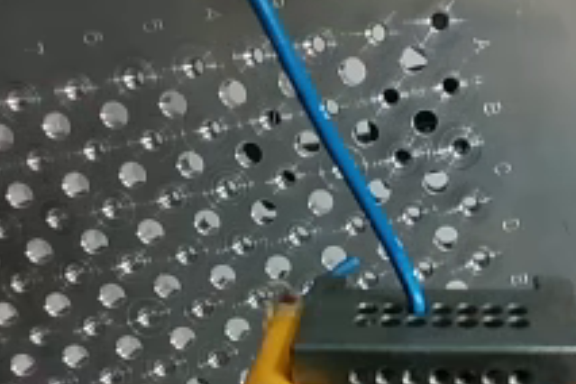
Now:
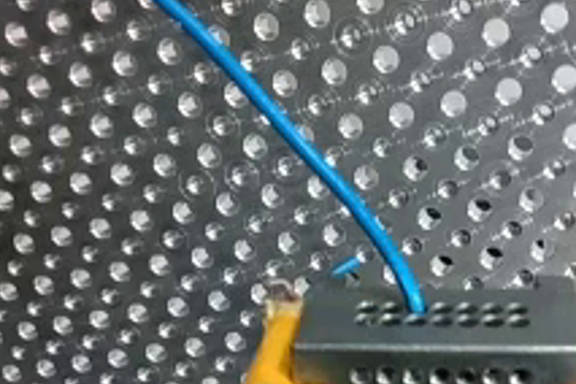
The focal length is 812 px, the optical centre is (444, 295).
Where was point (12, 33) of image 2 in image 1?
out of view
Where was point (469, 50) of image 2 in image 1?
out of view
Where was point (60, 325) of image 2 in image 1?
out of view
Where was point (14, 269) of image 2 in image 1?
out of view
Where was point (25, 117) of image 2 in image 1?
out of view
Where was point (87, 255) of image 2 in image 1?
out of view
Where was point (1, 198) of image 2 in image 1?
out of view
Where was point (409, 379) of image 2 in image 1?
moved
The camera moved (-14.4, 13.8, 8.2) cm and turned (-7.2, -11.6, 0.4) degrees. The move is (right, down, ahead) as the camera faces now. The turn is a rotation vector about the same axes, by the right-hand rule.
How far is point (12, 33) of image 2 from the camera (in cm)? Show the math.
In image 1: out of view, so can't triangulate
Estimated depth: about 30.7 cm
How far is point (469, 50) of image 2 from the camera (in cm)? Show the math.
In image 1: out of view, so can't triangulate
Estimated depth: about 27.5 cm
